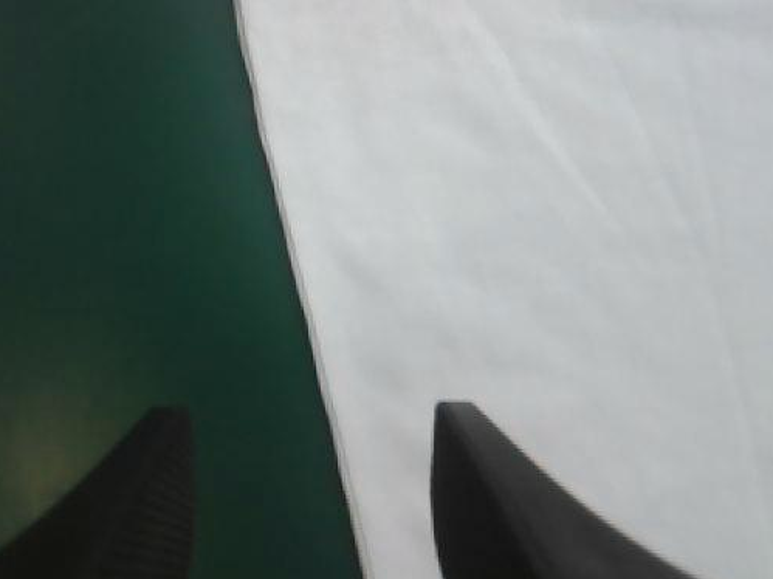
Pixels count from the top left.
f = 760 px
what's the in-plane offset to the T-shirt at pixel (559, 203) from the tool tip's line
Give it in m. Just the number. Use signs: + is left and down.
Answer:
[-0.082, 0.000]
What's the approach-axis offset to the T-shirt at pixel (559, 203) from the fingertips? Give it in m. Just the number.
Answer:
0.138
